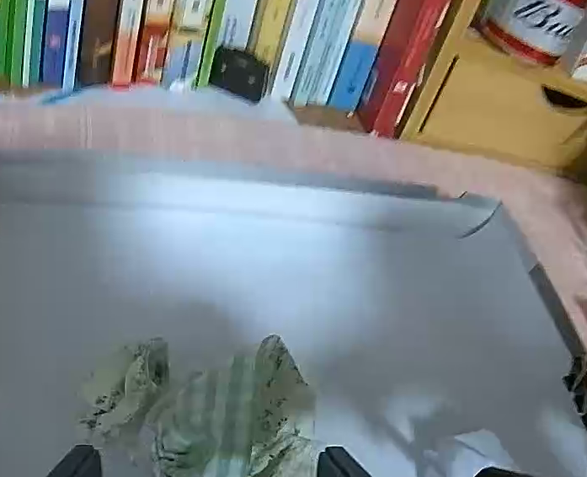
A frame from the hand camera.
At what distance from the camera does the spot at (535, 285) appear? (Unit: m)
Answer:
0.343 meters
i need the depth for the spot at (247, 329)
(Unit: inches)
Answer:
11.2 inches
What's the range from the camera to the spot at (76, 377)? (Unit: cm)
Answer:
23.9 centimeters
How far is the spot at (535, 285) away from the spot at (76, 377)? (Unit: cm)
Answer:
25.2 centimeters
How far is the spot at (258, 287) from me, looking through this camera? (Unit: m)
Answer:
0.304 meters
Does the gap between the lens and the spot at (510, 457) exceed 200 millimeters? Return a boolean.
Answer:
True
